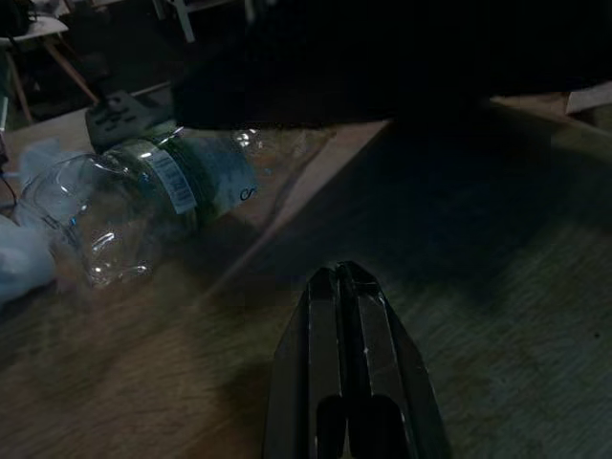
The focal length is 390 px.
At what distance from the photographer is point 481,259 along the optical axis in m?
0.18

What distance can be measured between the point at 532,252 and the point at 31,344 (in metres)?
0.23

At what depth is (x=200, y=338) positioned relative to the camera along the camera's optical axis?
0.16 meters

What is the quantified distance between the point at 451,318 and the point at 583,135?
16.6 cm

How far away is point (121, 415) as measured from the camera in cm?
14.3

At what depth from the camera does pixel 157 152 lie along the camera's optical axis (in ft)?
0.61

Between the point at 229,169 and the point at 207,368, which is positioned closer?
the point at 207,368

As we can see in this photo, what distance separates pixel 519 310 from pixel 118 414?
16.0cm

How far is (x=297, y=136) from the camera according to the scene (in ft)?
0.89

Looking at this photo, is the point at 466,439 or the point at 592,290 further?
the point at 592,290

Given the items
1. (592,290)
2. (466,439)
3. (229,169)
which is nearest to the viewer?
(466,439)

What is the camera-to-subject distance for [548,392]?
13.3cm

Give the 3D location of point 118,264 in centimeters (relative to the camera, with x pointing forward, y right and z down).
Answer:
(19.8, -9.8, 1.8)

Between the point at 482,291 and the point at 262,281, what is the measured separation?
0.10m

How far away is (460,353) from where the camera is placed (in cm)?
14.7

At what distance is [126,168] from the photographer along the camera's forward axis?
0.591 ft

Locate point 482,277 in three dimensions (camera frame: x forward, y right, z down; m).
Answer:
(0.171, 0.075, 0.022)

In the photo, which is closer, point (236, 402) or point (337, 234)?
point (236, 402)

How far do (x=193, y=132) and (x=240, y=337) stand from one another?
0.10 meters

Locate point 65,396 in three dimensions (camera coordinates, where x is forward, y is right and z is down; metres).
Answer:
(0.151, -0.095, 0.065)

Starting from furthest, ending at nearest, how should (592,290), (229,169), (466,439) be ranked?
(229,169) → (592,290) → (466,439)

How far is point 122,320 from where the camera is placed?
17.4 centimetres

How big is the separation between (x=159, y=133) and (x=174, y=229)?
0.05 m
